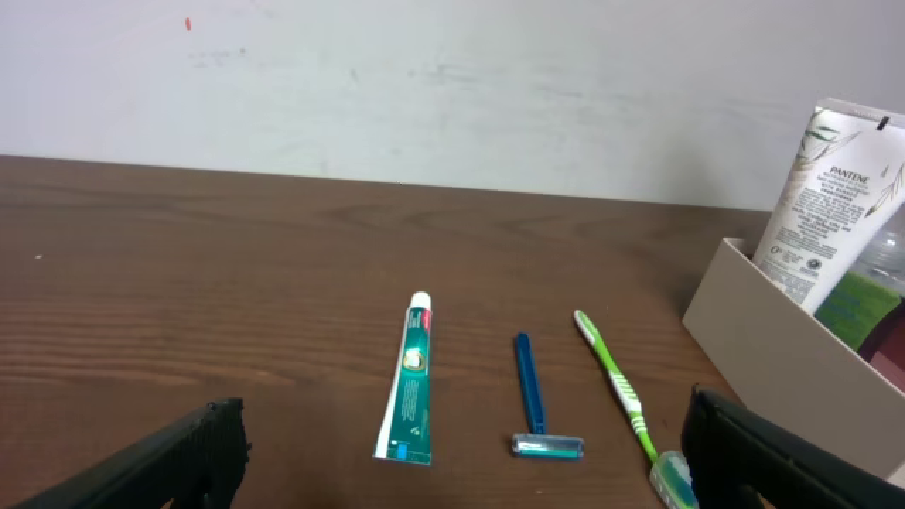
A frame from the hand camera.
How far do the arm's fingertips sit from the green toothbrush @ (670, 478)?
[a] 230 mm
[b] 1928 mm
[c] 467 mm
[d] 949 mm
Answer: a
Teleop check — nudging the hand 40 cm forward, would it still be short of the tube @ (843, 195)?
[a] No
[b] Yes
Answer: a
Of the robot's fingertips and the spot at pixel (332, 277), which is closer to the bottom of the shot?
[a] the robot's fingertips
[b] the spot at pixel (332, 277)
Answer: a
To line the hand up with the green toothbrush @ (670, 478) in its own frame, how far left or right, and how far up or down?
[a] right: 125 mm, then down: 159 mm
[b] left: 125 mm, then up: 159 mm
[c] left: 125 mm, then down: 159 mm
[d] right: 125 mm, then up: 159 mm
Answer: a
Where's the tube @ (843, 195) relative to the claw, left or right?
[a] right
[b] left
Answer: a
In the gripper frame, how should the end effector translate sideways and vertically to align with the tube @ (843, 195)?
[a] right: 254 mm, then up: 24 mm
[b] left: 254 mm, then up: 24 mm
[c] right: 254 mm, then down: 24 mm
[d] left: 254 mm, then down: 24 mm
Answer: c
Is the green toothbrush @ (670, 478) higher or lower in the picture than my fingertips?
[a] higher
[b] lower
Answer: b
